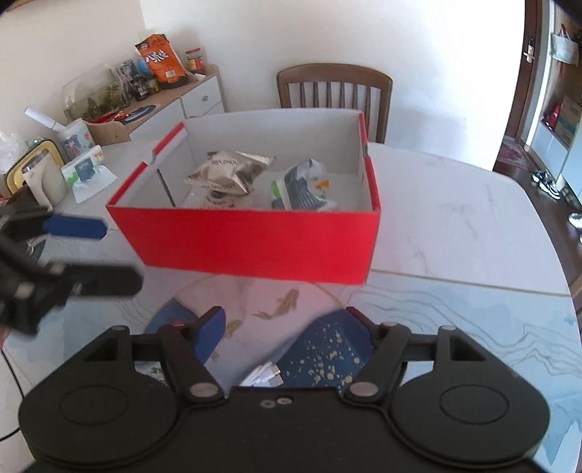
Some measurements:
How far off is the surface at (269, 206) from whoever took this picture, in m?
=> 0.37 m.
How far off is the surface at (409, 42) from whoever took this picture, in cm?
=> 71 cm.
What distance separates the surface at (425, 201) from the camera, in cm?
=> 36 cm.
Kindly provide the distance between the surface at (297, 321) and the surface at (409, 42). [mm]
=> 1047 mm.
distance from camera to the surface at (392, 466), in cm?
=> 3 cm.
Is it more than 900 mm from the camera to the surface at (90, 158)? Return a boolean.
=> False
